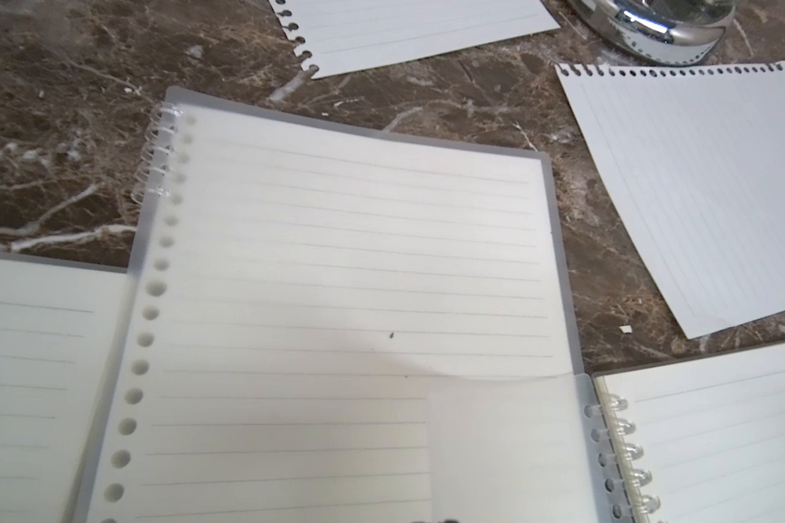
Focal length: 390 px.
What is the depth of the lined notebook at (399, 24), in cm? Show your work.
Real size ≈ 17.9 cm
Endpoints: (281, 24), (557, 24)
Apparent size = 557 − 281 = 276 px
Distance = focal length × real size ÷ apparent size = 390 × 17.9 ÷ 276 = 25.3 cm
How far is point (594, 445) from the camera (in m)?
0.169
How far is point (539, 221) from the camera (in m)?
0.201
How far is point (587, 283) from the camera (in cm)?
20.3
